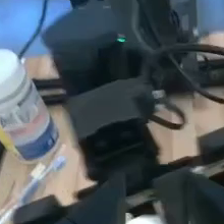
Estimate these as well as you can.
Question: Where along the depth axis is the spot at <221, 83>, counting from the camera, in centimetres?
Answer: 68.5 centimetres

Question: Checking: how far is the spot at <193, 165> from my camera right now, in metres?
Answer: 0.243 metres

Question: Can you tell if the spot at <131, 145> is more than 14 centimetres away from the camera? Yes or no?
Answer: yes

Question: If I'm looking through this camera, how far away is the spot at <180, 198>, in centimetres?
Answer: 21.9 centimetres

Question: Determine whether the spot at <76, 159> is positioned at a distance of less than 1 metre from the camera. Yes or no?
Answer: yes

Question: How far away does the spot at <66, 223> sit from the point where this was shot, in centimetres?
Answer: 7.0 centimetres

